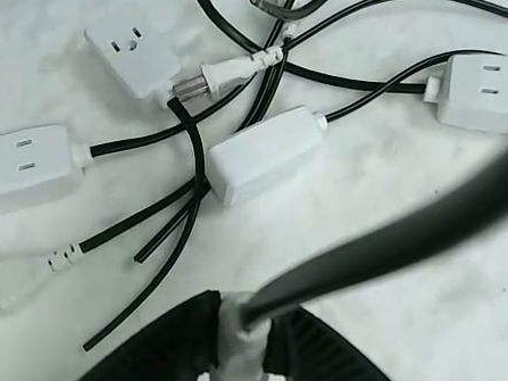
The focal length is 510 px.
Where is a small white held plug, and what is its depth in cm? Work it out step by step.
Location: (238, 353)
Edge pixels: (218, 341), (266, 344)
Size in pixels = √((266 - 218)² + (344 - 341)²) = 48 px
Actual size ≈ 1.2 cm
Distance = focal length × actual size / size in pixels = 510 × 1.2 / 48 = 12.8 cm
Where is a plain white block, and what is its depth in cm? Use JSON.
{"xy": [264, 154], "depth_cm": 20.8}
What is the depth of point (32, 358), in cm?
21.7
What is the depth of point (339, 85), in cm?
24.8
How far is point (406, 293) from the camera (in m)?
0.22
